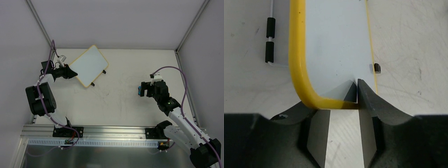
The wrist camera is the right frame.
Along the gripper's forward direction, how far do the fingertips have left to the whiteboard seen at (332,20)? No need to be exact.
2 centimeters
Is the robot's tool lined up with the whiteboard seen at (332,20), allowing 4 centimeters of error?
No
